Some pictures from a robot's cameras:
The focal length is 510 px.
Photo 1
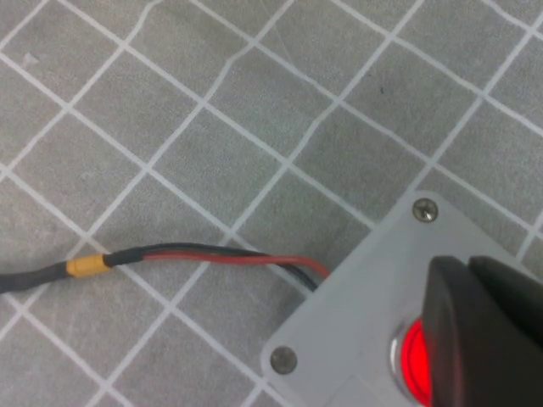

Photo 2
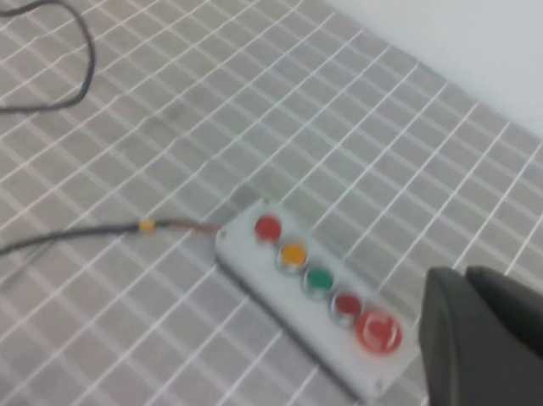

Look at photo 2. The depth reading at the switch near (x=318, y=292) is 17.8 in.
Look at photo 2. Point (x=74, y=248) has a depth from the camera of 21.1 in.
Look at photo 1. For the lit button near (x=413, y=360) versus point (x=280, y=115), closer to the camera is the lit button near (x=413, y=360).
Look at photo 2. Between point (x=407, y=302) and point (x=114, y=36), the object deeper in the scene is point (x=114, y=36).
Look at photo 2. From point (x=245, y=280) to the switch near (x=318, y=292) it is 3.0 in.
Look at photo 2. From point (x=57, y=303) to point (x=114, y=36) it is 15.1 in.
